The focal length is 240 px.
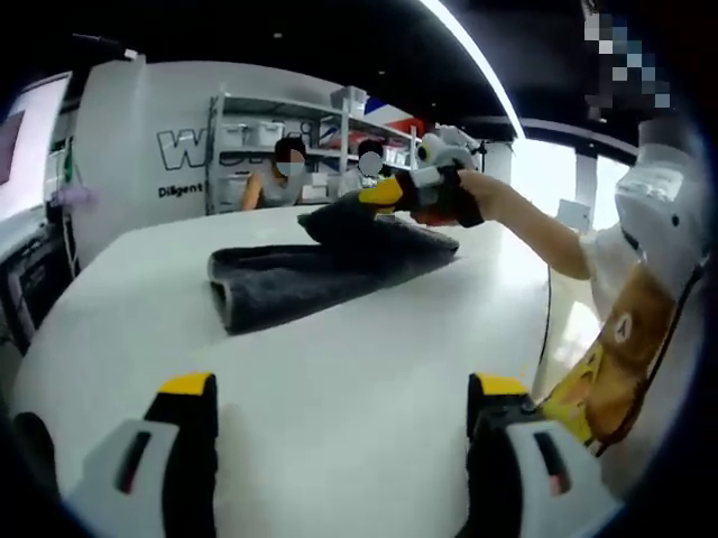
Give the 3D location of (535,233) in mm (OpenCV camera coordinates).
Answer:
(276, -53, 276)

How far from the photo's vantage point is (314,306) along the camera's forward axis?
0.813ft

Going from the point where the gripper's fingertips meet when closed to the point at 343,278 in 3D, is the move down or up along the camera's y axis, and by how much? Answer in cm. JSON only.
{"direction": "up", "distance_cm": 3.9}

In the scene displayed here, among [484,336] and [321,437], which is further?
[484,336]

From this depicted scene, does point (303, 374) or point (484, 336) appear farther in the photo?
point (484, 336)

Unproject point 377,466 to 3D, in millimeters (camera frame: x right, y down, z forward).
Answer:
(13, 102, 90)

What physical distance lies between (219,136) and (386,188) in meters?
2.265

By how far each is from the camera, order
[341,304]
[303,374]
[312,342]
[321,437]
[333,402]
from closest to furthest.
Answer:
[321,437], [333,402], [303,374], [312,342], [341,304]

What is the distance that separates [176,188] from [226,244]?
2.564m

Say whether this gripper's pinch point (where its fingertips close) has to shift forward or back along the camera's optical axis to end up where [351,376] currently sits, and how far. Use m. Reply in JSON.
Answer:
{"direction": "forward", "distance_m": 0.032}

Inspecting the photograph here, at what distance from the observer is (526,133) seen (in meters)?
4.008

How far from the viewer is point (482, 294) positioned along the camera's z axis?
0.954ft

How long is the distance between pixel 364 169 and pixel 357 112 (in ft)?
5.473

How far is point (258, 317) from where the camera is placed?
0.207 m

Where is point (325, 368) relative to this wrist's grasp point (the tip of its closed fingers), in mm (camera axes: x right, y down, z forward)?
(-17, 22, 38)

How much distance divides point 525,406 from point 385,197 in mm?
297

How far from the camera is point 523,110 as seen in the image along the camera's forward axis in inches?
127.42

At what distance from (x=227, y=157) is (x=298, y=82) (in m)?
1.688

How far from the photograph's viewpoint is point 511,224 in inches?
11.78

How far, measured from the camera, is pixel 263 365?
0.157m

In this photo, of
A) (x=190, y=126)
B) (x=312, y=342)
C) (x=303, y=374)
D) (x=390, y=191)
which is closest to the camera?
(x=303, y=374)

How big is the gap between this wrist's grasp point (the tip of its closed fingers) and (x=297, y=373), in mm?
54

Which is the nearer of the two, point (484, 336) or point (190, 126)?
point (484, 336)

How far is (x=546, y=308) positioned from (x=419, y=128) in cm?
608.9

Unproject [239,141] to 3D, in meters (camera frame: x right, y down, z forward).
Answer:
(-1.155, -1.294, 1.960)

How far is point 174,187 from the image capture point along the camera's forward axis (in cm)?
206.2

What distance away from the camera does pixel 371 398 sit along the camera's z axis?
137mm
